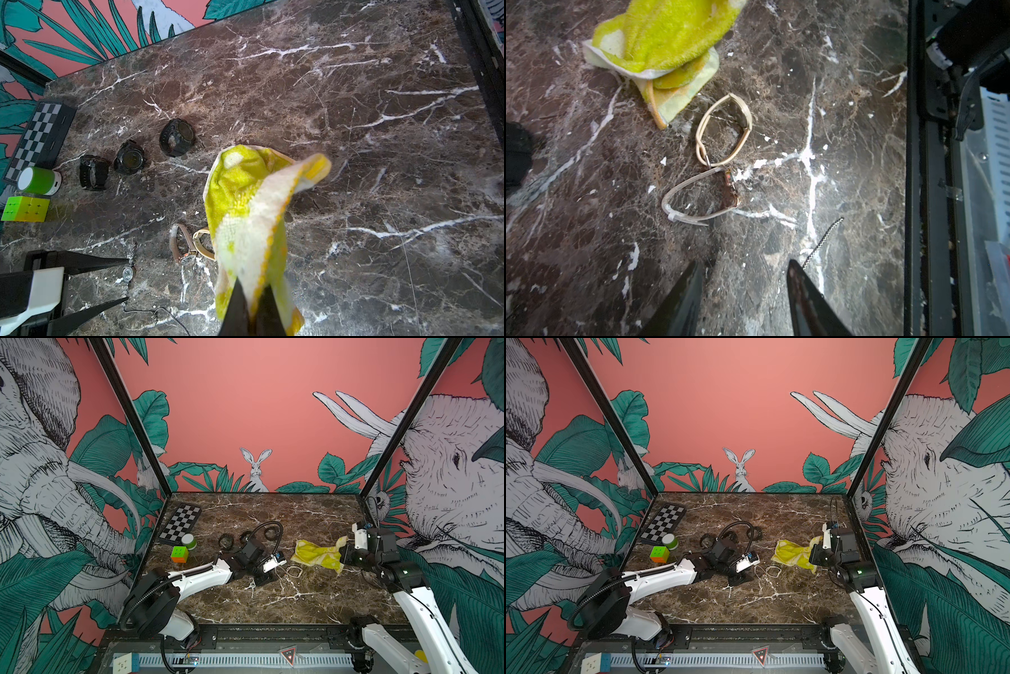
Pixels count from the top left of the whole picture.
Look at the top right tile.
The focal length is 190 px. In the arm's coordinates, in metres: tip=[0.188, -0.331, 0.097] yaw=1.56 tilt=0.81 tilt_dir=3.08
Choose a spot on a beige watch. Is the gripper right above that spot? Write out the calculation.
Beige watch: at (746, 117)
Going straight down, the gripper lands at: (738, 253)
Offset right in the picture ~ 0.007 m
Offset up in the picture ~ 0.115 m
Picture right, in the arm's axes = (cos(yaw), sin(yaw)) = (cos(1.56), sin(1.56)) = (0.011, 1.000)
Picture up, in the arm's axes = (-sin(yaw), cos(yaw)) = (-1.000, 0.011)
Move = offset right * picture right + offset up * picture up = 0.007 * (0.011, 1.000) + 0.115 * (-1.000, 0.011) = (-0.115, 0.008) m
Target = tip + move = (0.188, -0.331) + (-0.115, 0.008) = (0.073, -0.323) m
Length of the move = sqrt((-0.115)**2 + 0.008**2) = 0.115 m
Lined up (within 0.02 m)? 0.115 >= 0.02, so no
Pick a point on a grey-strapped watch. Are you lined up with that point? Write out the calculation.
Grey-strapped watch: at (730, 185)
Going straight down, the gripper lands at: (738, 253)
Offset right in the picture ~ -0.008 m
Offset up in the picture ~ 0.058 m
Picture right, in the arm's axes = (cos(yaw), sin(yaw)) = (cos(1.56), sin(1.56)) = (0.011, 1.000)
Picture up, in the arm's axes = (-sin(yaw), cos(yaw)) = (-1.000, 0.011)
Move = offset right * picture right + offset up * picture up = -0.008 * (0.011, 1.000) + 0.058 * (-1.000, 0.011) = (-0.058, -0.007) m
Target = tip + move = (0.188, -0.331) + (-0.058, -0.007) = (0.130, -0.338) m
Length of the move = sqrt((-0.058)**2 + (-0.007)**2) = 0.058 m
Lined up (within 0.02 m)? 0.058 >= 0.02, so no
